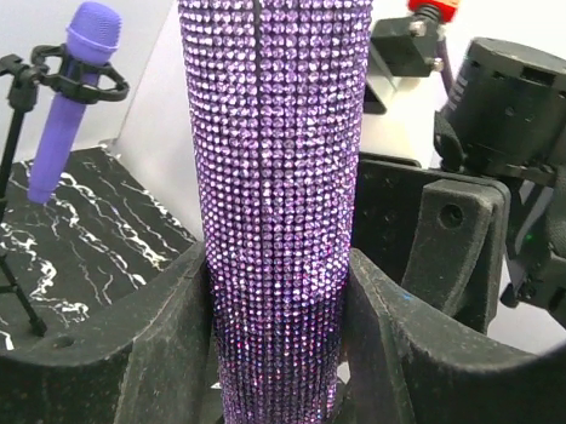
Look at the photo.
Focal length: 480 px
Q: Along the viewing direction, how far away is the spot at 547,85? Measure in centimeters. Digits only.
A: 20.0
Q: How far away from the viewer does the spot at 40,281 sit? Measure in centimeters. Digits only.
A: 62.1
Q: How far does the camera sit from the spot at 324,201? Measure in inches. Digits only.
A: 4.3
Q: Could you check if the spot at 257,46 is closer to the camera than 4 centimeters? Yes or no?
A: no
